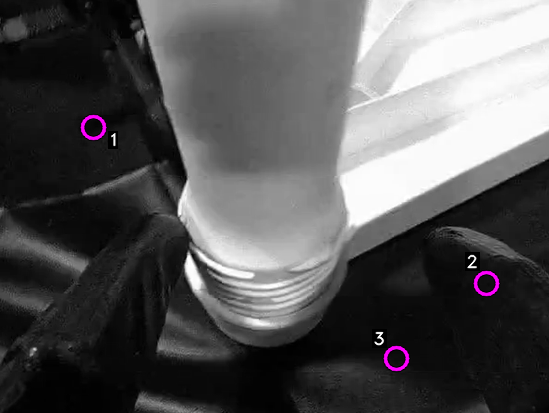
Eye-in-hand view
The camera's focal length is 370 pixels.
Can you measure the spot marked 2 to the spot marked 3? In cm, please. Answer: 10.8 cm.
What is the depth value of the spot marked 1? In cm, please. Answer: 25.9 cm.
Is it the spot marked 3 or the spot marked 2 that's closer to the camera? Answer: The spot marked 2.
